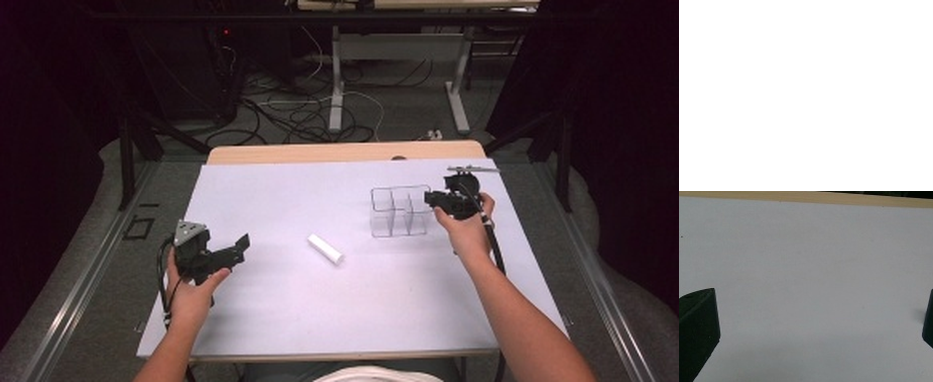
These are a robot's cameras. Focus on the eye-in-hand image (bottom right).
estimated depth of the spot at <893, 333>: 0.215m.
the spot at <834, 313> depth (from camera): 0.221m.
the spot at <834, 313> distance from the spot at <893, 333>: 0.061m.
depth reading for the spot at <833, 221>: 0.352m.
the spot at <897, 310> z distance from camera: 0.239m.
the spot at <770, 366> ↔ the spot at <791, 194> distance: 0.365m.
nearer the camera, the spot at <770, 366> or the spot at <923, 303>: The spot at <770, 366>.
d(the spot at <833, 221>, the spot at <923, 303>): 0.182m.
